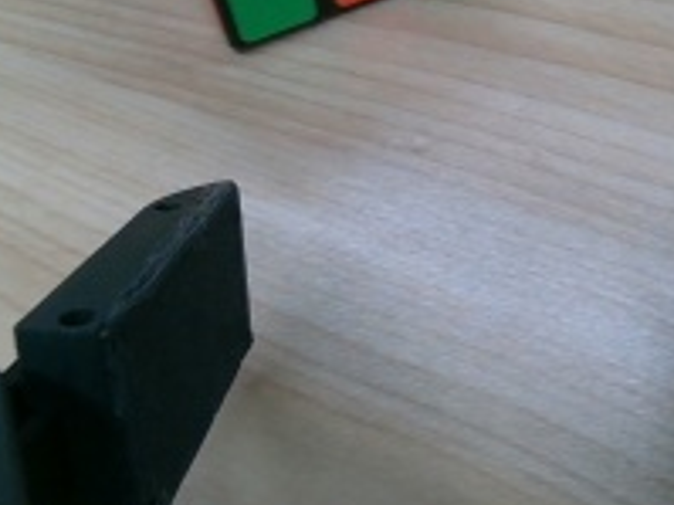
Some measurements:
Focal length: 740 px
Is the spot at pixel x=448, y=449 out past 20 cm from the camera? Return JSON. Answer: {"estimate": false}
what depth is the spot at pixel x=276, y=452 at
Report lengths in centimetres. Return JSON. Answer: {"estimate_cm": 10.7}
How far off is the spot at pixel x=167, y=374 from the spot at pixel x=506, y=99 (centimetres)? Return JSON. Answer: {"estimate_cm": 8.0}
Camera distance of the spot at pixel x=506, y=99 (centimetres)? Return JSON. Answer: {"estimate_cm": 12.7}
